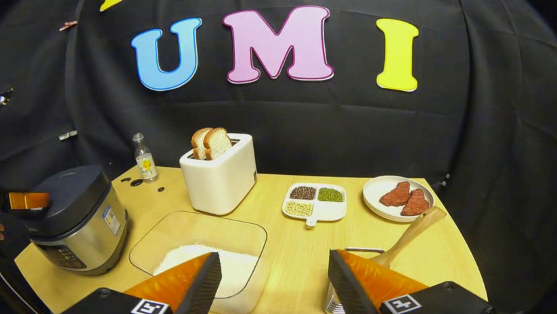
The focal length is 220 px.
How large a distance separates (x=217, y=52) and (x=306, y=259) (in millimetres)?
741

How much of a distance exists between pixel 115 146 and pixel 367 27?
3.680 feet

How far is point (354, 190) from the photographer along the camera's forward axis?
1.936 ft

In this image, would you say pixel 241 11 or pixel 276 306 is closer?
pixel 276 306

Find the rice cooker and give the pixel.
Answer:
(78,219)

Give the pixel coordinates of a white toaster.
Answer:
[220,177]

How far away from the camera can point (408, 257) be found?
1.064 ft

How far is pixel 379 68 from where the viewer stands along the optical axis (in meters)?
0.627

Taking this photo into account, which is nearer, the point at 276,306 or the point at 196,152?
the point at 276,306

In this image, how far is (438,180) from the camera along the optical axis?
772 millimetres

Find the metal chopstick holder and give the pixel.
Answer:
(334,303)

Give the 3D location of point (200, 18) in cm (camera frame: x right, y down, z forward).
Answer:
(-27.5, -56.7, 59.8)

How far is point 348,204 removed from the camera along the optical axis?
0.527 m

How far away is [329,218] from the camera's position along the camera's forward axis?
1.536ft

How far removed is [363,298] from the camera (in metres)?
0.076

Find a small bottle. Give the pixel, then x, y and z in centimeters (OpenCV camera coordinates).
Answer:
[144, 159], at (-45.3, 0.9, 63.9)

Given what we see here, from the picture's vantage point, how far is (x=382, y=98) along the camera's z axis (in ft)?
2.195

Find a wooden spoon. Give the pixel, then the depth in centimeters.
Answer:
[413,232], 21.0 centimeters

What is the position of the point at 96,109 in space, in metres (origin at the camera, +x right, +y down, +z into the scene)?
(-0.777, -0.235, 0.666)

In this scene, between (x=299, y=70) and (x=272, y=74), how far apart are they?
91 millimetres

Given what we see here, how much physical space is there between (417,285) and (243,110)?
0.738 m

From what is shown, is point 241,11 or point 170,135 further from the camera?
point 170,135
